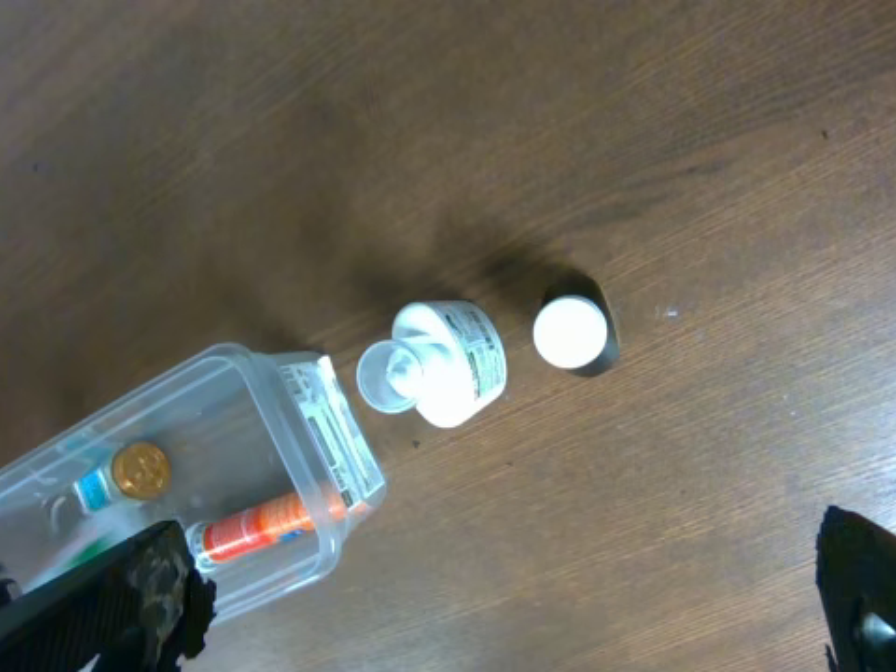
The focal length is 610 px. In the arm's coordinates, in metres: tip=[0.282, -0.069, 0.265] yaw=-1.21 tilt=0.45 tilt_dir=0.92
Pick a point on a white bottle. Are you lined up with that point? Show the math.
White bottle: at (434, 372)
Where the gripper would land: (596, 370)
Error right in the image: about -0.065 m
Error up in the image: about 0.009 m
Image right, in the arm's axes = (cos(yaw), sin(yaw)) = (cos(-1.21), sin(-1.21)) = (0.353, -0.936)
Image up, in the arm's axes = (-sin(yaw), cos(yaw)) = (0.936, 0.353)
Move = error right * image right + error up * image up = -0.065 * (0.353, -0.936) + 0.009 * (0.936, 0.353) = (-0.015, 0.064) m
Goal = tip + move = (0.282, -0.069) + (-0.015, 0.064) = (0.267, -0.005) m
Length of the move = sqrt((-0.015)^2 + 0.064^2) = 0.066 m
Lined up (within 0.02 m)? 0.066 >= 0.02, so no
